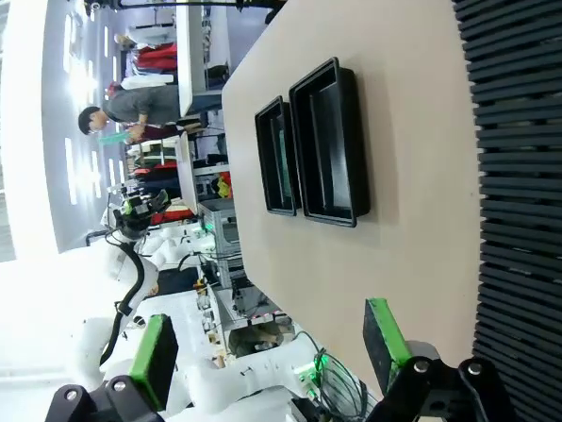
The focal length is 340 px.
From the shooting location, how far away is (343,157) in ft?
1.37

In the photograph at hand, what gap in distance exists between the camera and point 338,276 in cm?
48.4

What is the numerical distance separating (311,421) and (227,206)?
2025mm

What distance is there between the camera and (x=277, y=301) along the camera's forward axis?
2.570 feet

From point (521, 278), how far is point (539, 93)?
12.0 cm

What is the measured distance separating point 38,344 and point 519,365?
5.07m

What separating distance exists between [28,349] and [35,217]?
71.68 inches

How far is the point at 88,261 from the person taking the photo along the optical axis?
12.568ft

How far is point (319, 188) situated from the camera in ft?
1.58

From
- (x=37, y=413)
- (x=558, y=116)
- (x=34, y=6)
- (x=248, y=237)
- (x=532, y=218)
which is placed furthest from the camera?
(x=34, y=6)

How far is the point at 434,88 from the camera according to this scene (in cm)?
26.0

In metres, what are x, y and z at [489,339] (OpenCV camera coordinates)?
(0.158, 0.096, 0.211)

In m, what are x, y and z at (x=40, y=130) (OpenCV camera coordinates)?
(-3.059, -1.050, 3.497)

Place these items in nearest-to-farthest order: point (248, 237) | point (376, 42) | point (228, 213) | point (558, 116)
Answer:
point (558, 116) → point (376, 42) → point (248, 237) → point (228, 213)

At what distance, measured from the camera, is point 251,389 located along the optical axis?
876 mm

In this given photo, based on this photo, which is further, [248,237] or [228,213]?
[228,213]

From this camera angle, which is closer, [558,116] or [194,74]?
[558,116]

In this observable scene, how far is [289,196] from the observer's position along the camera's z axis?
0.61 meters

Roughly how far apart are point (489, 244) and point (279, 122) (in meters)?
0.46

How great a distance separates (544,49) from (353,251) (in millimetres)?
334

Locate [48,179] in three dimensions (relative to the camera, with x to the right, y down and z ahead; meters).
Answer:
(-3.015, -0.434, 3.702)

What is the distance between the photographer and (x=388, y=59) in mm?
308

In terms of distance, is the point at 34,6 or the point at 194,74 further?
the point at 34,6
